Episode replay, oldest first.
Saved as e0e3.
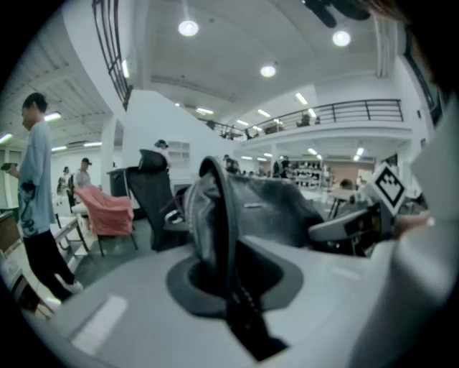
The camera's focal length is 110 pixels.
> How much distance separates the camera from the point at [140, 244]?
Close to 1.19 m.
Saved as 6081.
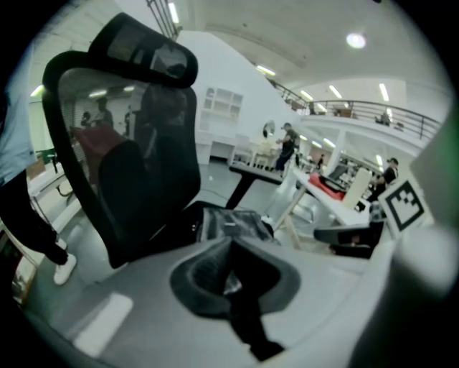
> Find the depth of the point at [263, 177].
About 0.45 m.
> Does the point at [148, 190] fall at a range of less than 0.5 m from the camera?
yep
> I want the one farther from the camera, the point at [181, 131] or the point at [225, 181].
I'd go with the point at [225, 181].
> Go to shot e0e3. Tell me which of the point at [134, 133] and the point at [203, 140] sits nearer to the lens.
Closer: the point at [134, 133]
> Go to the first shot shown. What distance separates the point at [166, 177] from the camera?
The point at [166, 177] sits about 0.96 m away.
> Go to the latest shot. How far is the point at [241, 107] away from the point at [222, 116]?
About 0.59 m.
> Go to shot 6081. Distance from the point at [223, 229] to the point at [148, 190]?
Looks like 0.27 m.
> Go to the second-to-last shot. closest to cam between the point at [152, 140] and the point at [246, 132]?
Looks like the point at [152, 140].
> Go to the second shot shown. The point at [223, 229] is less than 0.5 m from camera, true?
yep
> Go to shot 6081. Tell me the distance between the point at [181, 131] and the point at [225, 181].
Just about 1.66 m.
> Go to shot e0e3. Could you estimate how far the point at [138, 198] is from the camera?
It's roughly 0.56 m from the lens.
